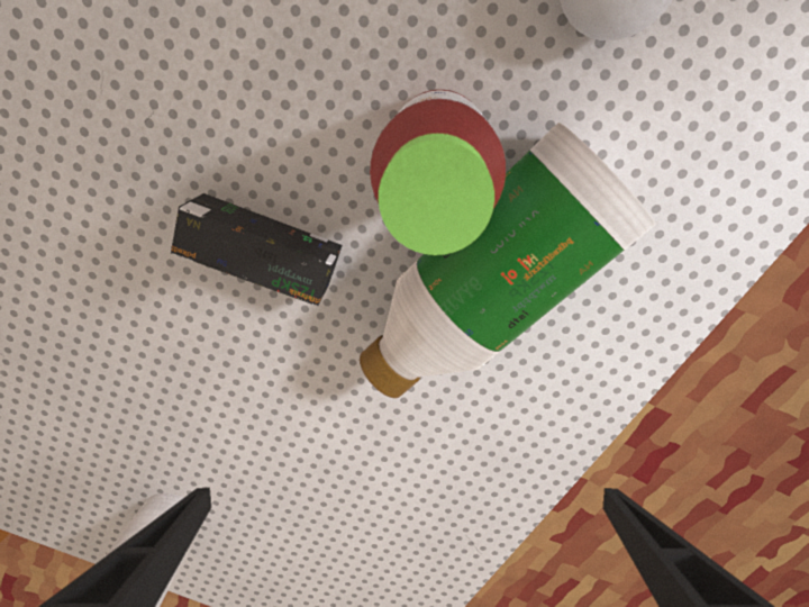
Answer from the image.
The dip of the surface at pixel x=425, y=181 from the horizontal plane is 0°.
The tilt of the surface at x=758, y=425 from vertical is 90°.
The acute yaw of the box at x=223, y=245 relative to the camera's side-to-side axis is 20°.
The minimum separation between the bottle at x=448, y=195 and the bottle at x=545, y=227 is 0.006 meters.
